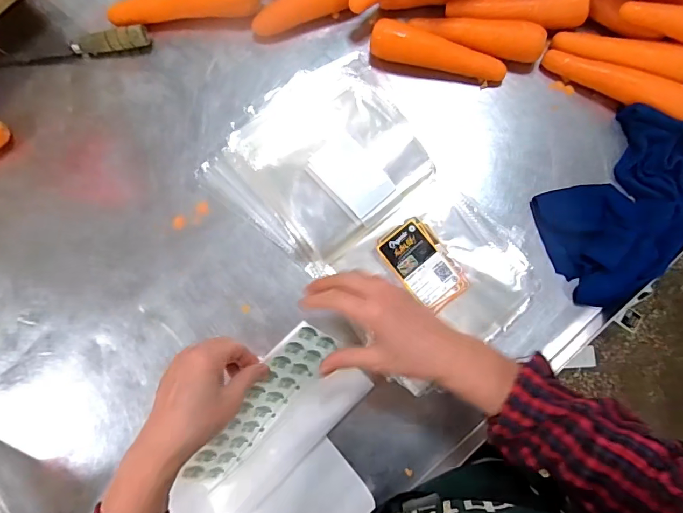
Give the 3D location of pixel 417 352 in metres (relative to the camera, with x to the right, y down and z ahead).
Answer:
(0.067, 0.083, 0.372)

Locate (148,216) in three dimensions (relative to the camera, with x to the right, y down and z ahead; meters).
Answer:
(-0.246, -0.054, 0.578)

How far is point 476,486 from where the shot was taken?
1.416 feet

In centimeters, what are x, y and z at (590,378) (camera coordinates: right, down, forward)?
(83.2, 40.6, 138.1)

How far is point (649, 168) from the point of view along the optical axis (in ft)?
1.751

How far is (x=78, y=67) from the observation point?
60.3 cm

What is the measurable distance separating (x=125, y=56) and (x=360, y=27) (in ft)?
1.078

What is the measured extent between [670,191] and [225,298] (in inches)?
23.44

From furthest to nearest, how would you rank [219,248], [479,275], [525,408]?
[219,248], [479,275], [525,408]

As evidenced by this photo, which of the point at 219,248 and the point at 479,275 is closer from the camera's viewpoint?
the point at 479,275

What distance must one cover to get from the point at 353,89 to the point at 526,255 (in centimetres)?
31.4

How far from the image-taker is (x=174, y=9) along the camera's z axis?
582mm

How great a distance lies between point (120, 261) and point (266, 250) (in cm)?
18.4

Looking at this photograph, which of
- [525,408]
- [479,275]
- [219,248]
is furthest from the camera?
[219,248]

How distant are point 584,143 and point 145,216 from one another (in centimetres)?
59.8

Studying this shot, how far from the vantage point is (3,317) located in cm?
56.5

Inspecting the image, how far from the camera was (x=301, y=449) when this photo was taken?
1.693 feet

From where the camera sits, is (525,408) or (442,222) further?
(442,222)

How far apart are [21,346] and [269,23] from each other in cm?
50.9

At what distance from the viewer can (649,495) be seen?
29.7 cm

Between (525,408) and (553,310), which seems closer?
(525,408)

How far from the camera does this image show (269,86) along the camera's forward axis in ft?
1.931

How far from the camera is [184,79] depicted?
595 millimetres
